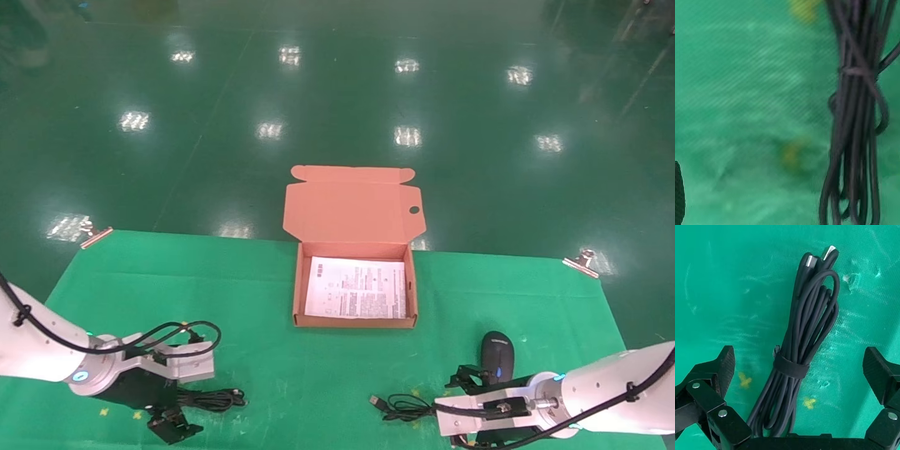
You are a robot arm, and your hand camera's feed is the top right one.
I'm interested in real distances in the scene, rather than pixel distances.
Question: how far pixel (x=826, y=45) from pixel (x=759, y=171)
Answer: About 5.7 cm.

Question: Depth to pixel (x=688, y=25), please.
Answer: It's about 16.2 cm away.

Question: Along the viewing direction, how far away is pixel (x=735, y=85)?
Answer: The camera is 16.9 cm from pixel (x=735, y=85).

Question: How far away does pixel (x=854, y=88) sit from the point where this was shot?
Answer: Estimated at 16.2 cm.

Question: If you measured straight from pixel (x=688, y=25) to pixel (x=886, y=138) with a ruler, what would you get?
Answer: About 9.3 cm.

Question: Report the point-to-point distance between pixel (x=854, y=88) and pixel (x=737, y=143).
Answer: It's about 5.1 cm.

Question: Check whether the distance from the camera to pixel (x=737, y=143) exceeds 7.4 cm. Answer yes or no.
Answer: yes

